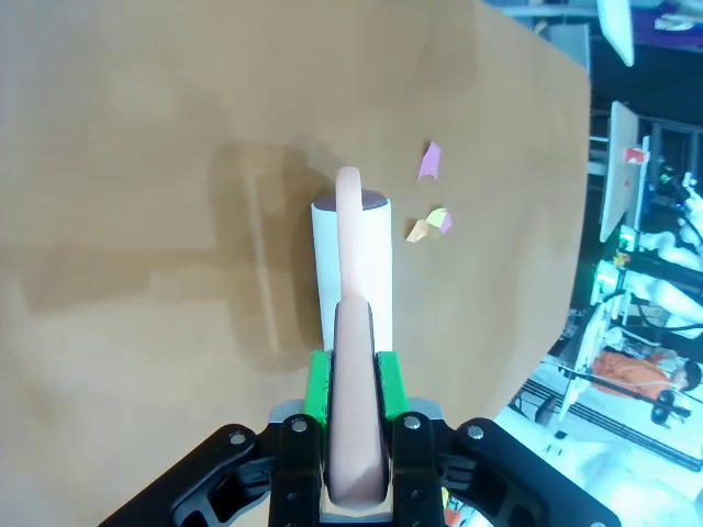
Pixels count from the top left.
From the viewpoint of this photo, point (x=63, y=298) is 14.0 cm away.
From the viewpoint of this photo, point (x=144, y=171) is 15.6 cm away.
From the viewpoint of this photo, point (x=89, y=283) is 14.8 cm away.
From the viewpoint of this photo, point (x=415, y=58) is 26.3 cm away.
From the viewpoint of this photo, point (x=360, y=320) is 16.5 cm away.
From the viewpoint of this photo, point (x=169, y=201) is 16.8 cm away.
